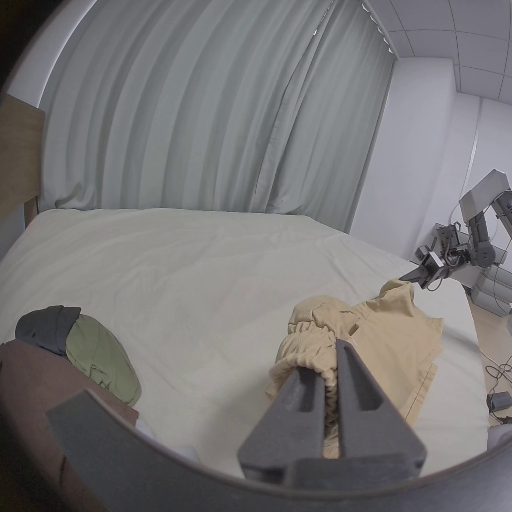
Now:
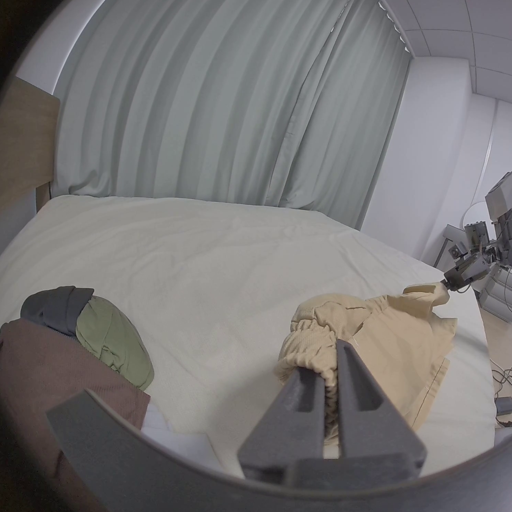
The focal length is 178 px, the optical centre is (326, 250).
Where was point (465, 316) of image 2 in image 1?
[453, 314]
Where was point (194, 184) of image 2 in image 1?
[179, 194]
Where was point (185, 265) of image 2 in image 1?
[168, 279]
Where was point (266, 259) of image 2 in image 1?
[250, 269]
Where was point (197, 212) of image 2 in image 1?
[182, 223]
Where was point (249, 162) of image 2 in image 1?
[233, 169]
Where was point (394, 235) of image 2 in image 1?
[383, 236]
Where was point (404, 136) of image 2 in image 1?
[389, 137]
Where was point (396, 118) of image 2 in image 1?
[381, 119]
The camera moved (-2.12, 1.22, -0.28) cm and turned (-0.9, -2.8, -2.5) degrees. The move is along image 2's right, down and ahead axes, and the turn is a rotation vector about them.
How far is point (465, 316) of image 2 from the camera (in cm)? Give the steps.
In image 1: (453, 314)
Lens distortion: too large to triangulate
Depth by eye ≈ 53.1 cm
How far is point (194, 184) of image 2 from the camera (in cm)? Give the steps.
In image 1: (179, 194)
Lens distortion: too large to triangulate
Depth by eye ≈ 86.4 cm
